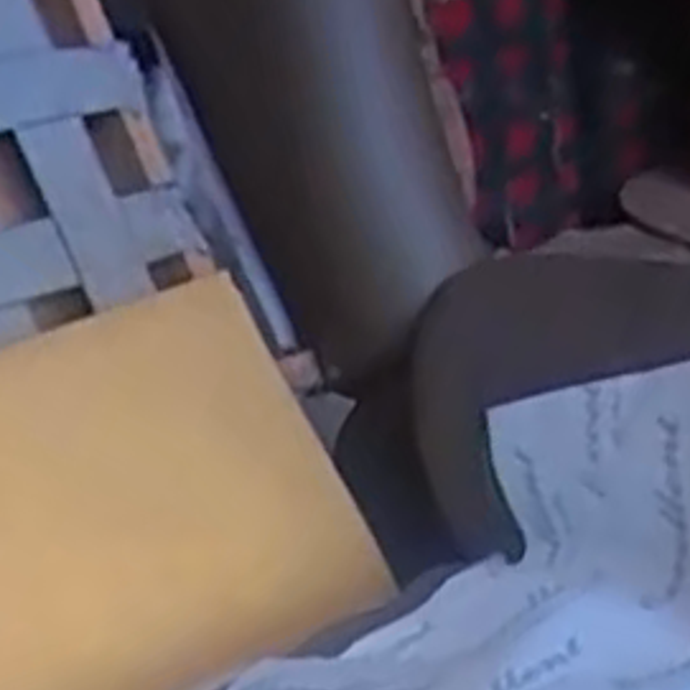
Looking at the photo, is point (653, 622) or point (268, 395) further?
point (268, 395)

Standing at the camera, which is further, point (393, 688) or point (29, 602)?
point (29, 602)

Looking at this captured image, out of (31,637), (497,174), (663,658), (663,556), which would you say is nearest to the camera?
(663,658)

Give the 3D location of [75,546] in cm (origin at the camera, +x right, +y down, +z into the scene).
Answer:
(-16.7, 12.5, 92.5)

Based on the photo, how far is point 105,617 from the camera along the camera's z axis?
90.9 centimetres

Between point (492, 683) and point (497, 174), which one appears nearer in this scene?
point (492, 683)

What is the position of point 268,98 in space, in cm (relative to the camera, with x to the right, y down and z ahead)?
(-6.8, -22.4, 138.5)

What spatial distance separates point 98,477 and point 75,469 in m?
0.015

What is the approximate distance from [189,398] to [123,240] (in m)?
0.120

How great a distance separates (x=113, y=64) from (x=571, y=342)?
38.5 cm

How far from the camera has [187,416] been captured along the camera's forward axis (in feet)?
3.176

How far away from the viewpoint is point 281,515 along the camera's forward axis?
37.67 inches

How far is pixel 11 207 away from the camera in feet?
3.264

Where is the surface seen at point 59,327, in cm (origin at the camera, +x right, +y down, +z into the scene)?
(-18.1, -1.0, 96.9)

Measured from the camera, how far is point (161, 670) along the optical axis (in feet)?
2.941

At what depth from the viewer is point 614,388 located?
0.782m

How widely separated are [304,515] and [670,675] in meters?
0.369

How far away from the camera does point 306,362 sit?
1.057m

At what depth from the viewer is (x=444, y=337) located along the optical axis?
0.970 metres

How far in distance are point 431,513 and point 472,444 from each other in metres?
0.082

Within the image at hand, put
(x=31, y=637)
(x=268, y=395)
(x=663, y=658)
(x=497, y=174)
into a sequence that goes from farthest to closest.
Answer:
(x=497, y=174), (x=268, y=395), (x=31, y=637), (x=663, y=658)

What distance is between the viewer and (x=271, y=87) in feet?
4.484

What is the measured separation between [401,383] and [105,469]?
20.7cm
